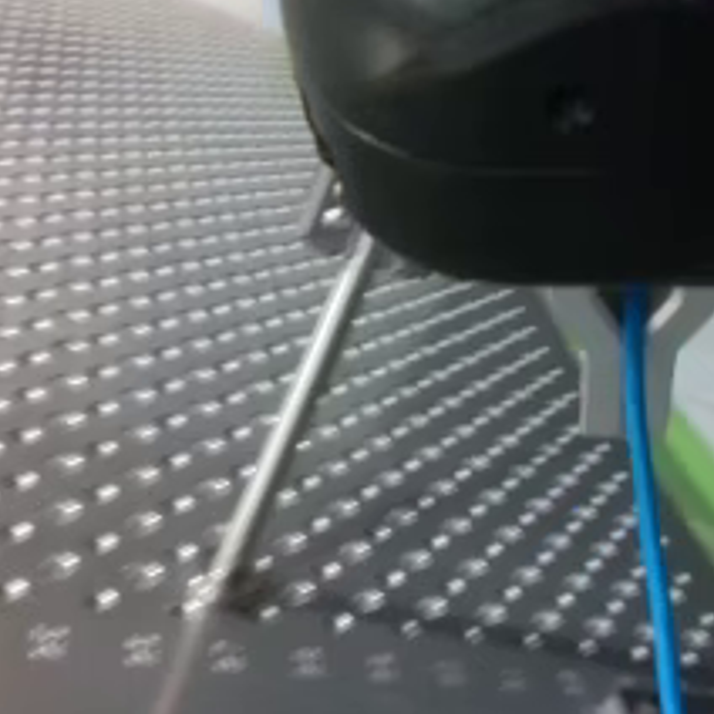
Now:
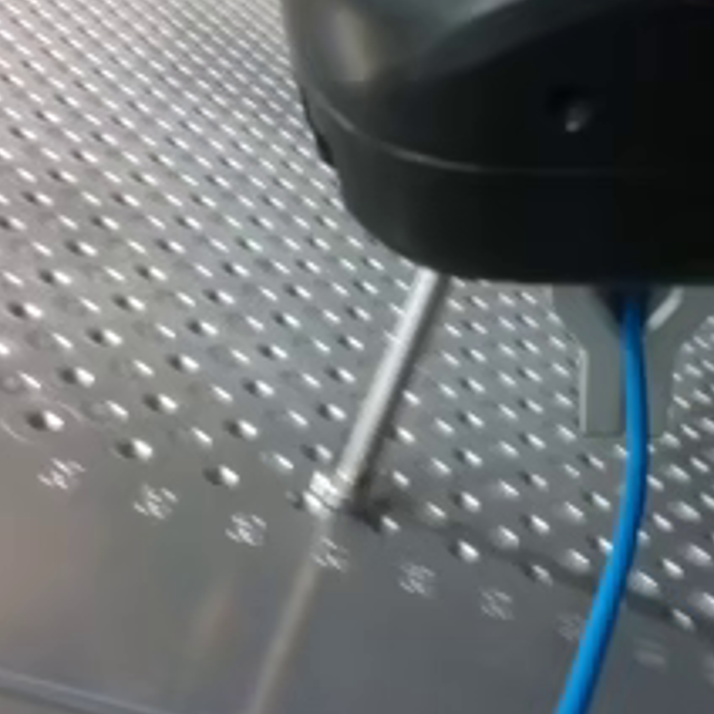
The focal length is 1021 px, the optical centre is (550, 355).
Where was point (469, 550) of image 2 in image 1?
[344, 620]
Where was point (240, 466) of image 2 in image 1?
[115, 586]
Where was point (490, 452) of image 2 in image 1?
[337, 519]
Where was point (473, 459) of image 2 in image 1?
[322, 529]
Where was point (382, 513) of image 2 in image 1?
[258, 603]
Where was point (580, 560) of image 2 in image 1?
[436, 605]
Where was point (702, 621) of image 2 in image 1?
[547, 637]
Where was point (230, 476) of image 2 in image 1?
[107, 599]
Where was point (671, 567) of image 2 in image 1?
[511, 591]
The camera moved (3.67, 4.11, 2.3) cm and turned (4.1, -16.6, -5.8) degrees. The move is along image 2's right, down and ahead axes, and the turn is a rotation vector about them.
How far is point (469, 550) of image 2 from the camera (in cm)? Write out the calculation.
In image 1: (344, 620)
Lens distortion: small
Without the rotation = (344, 620) rotated by (-4.1, 16.6, 5.8) degrees = (612, 686)
Parallax in x = 612 − 469 = 143 px
Pixels from centre = 612 − 550 = 62 px
Depth = (focal length × move right − pixels from centre × move ahead) ÷ parallax = (1021 × 3.67 − 62 × 2.3) ÷ 143 = (3747.07 − 142.6) ÷ 143 = 3604.47 ÷ 143 = 25.2 cm
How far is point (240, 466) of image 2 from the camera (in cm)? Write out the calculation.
In image 1: (115, 586)
Lens distortion: small
Without the rotation = (115, 586) rotated by (-4.1, 16.6, 5.8) degrees = (407, 615)
Parallax in x = 407 − 240 = 167 px
Pixels from centre = 407 − 550 = -143 px
Depth = (focal length × move right − pixels from centre × move ahead) ÷ parallax = (1021 × 3.67 − (-143) × 2.3) ÷ 167 = (3747.07 − (-328.9)) ÷ 167 = 4075.97 ÷ 167 = 24.4 cm
